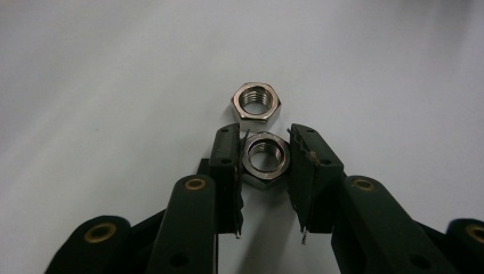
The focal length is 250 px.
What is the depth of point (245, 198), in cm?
10.4
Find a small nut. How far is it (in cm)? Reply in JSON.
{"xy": [257, 94], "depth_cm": 10.9}
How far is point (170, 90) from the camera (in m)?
0.131
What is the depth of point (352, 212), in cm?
5.9
